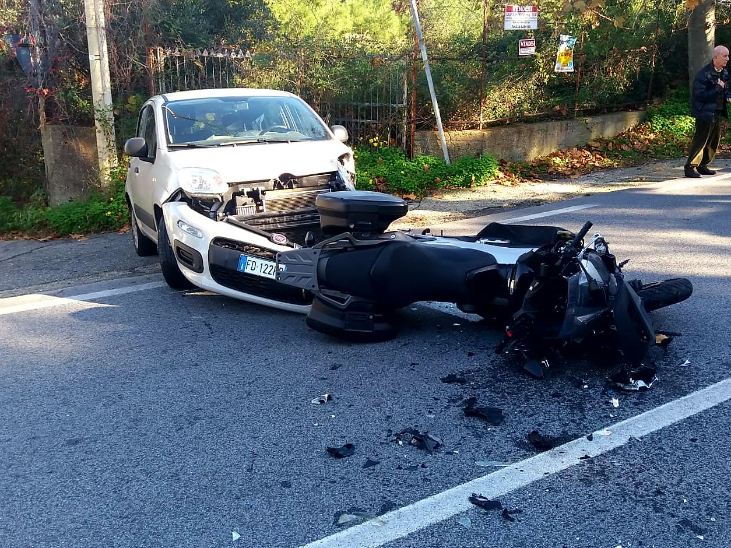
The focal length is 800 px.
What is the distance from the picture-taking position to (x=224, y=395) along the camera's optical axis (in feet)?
15.4

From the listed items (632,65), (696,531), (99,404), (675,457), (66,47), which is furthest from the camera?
(632,65)

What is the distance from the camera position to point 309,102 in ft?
40.7

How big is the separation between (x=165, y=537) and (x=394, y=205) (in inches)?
109

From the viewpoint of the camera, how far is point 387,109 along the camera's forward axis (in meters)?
12.4

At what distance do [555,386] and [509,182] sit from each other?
785 cm

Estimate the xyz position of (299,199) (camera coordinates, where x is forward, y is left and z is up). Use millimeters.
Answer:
(6553, 541, 615)

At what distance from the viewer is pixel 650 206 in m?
9.64

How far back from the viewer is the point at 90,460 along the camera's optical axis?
13.1ft

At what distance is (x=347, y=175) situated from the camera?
7113 mm

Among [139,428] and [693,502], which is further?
[139,428]

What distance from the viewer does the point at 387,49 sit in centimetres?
1297

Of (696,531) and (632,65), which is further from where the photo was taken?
(632,65)

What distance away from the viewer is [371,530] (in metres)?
3.25

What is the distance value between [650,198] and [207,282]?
6388 millimetres

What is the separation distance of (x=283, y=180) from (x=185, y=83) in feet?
21.2

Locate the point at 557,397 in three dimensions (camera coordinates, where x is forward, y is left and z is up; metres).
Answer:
(4.37, -1.06, -0.68)

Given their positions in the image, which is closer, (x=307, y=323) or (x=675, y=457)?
(x=675, y=457)

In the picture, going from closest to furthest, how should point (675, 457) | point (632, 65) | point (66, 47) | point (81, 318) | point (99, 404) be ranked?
1. point (675, 457)
2. point (99, 404)
3. point (81, 318)
4. point (66, 47)
5. point (632, 65)

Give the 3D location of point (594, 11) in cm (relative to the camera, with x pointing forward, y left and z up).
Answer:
(1354, -393, 450)

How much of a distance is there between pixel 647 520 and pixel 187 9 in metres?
13.3

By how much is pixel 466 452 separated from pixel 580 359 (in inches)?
52.7

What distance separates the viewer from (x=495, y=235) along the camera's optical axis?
19.0ft
